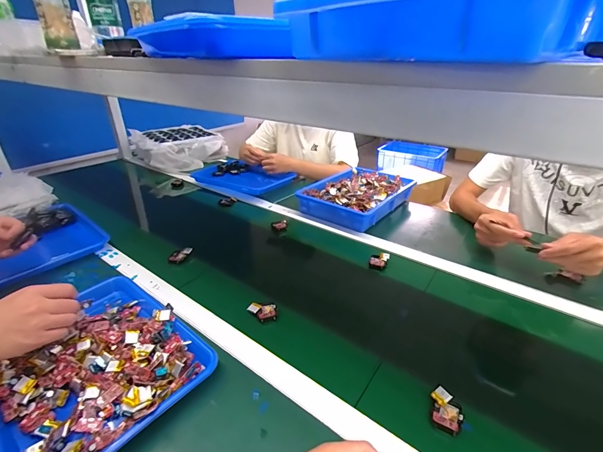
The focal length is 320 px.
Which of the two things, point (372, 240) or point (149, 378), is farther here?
point (372, 240)

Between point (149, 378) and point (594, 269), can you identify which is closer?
point (149, 378)

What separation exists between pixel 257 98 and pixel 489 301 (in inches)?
27.56

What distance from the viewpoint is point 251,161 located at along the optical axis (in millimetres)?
1194

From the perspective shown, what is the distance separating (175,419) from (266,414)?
115 millimetres

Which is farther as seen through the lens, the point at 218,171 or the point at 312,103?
the point at 218,171

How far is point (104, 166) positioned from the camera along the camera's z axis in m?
1.447

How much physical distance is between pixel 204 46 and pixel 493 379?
1.048 metres

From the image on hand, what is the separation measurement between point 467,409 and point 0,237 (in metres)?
0.859

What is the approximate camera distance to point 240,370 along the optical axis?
1.543 feet

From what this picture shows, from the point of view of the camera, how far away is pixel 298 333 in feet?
1.820

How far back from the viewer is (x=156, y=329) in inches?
19.37

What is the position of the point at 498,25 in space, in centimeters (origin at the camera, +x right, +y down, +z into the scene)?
(10.5, -10.7, 16.9)

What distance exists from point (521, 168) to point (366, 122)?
827 millimetres

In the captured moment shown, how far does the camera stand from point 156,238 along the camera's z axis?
150.1 centimetres

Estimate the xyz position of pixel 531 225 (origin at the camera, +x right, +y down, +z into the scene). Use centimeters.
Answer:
(65.3, -0.1, 89.9)

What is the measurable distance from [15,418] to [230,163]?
0.966m

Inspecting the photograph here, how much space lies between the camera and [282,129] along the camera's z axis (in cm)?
131.4

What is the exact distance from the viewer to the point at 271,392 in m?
0.451

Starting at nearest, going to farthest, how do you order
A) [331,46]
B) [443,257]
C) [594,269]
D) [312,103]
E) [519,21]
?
[519,21] < [331,46] < [312,103] < [594,269] < [443,257]

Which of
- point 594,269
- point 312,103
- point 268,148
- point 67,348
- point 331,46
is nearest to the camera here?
point 331,46

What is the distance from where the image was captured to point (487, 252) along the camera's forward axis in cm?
80.3

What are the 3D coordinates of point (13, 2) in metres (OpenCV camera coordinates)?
(-1.024, -0.792, 1.125)
